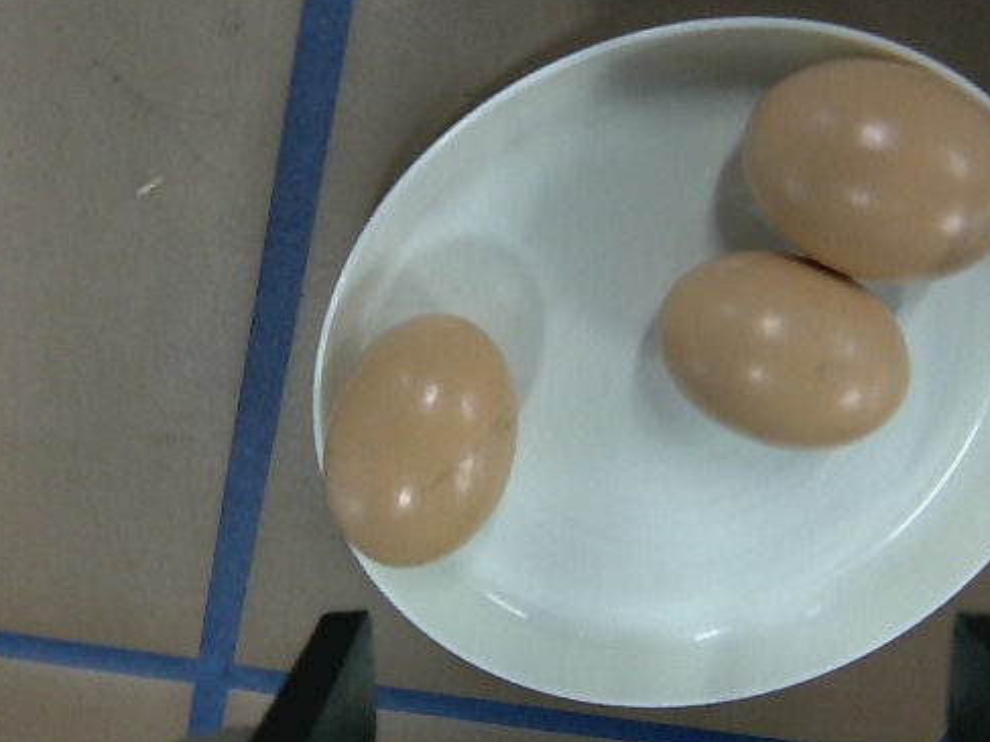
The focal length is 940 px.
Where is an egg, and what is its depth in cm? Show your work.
Pixel: (787, 348)
Opposite edges: (661, 306), (902, 397)
Size in the image = sqrt((902 - 661)^2 + (397 - 306)^2) = 258 px
True size: about 5.4 cm
Depth = focal length * true size / size in the image = 940 * 5.4 / 258 = 19.7 cm
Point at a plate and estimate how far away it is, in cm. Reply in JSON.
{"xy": [962, 511], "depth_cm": 25.4}
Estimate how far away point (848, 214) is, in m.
0.183
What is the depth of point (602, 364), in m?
0.231
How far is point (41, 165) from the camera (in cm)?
20.2
